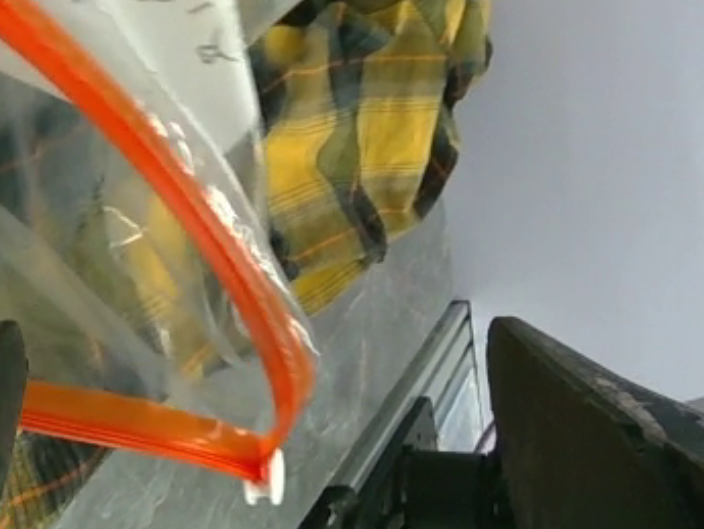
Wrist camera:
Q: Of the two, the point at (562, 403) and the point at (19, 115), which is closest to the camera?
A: Should be the point at (562, 403).
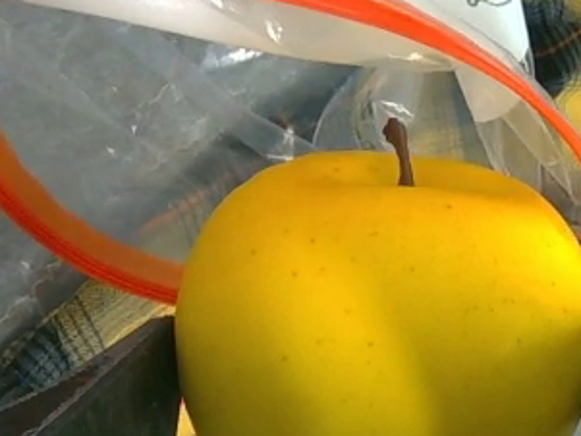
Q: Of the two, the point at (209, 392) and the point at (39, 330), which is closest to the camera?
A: Should be the point at (209, 392).
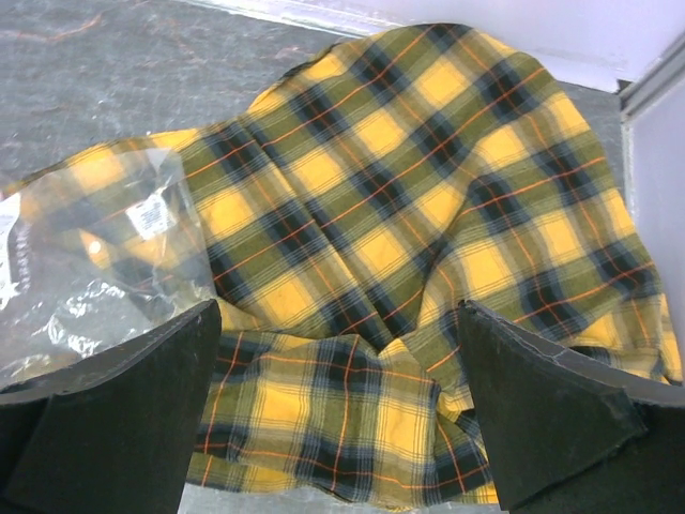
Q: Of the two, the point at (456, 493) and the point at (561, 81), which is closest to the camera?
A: Should be the point at (456, 493).
